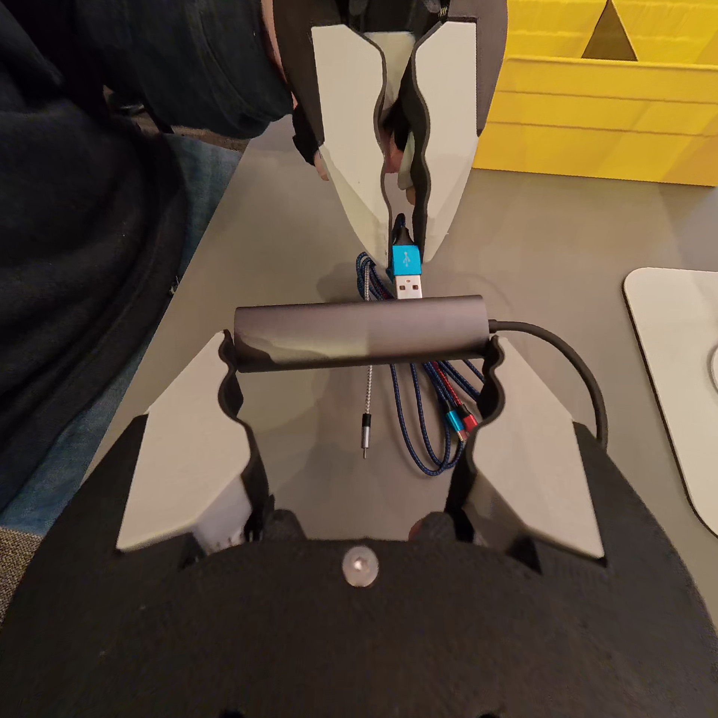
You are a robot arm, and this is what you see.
[request] Find the depth of the spot at pixel (52, 358).
1: 9.1 inches 2: 4.4 inches
[reply] 1
[request] Find out if the spot at pixel (494, 295) is farther than 5 inches from the camera
1: Yes 2: No
[reply] 1
[request] Could you estimate how far the spot at pixel (9, 128) is from the camera?
1: 5.2 inches 2: 7.5 inches
[reply] 2
[request] If I'm looking through this camera, how far away is the spot at pixel (70, 6)?
1: 5.7 inches 2: 13.7 inches 3: 8.8 inches 4: 3.7 inches
[reply] 3
[request] Estimate the distance between the camera and the spot at pixel (67, 78).
1: 5.3 inches 2: 2.8 inches 3: 10.1 inches 4: 1.5 inches
[reply] 3
[request] If you stretched a string from the spot at pixel (601, 62) straight to the spot at pixel (9, 128), how long would it be?
1: 16.9 inches 2: 10.0 inches
[reply] 1
